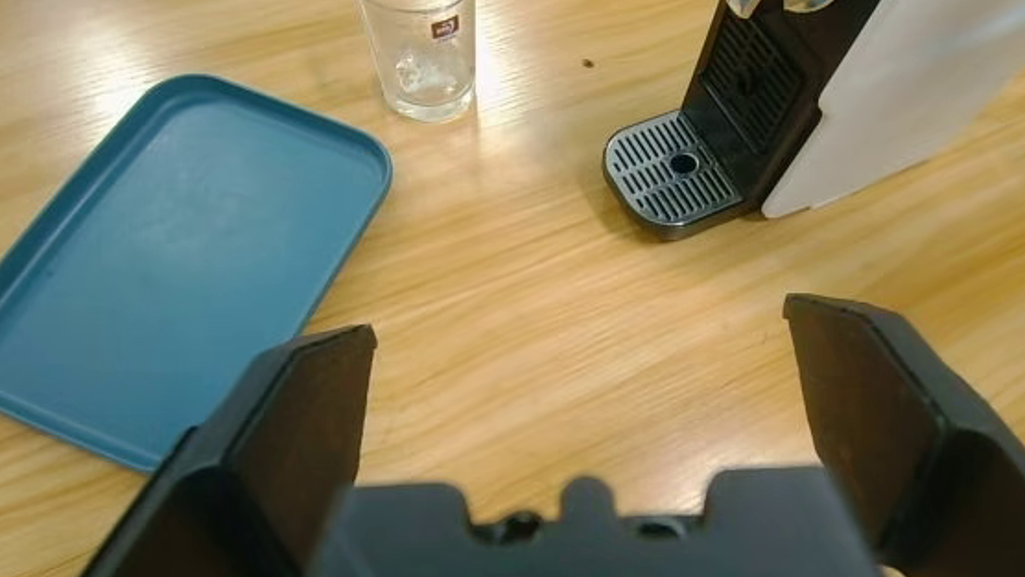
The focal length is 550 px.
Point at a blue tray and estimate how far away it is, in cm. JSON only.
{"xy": [203, 229], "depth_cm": 33.3}
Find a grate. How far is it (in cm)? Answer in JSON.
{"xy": [662, 170], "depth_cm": 36.3}
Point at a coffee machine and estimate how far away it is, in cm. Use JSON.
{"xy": [876, 13], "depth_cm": 23.7}
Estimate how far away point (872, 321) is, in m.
0.09
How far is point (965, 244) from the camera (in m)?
0.41
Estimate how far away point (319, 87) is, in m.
0.38
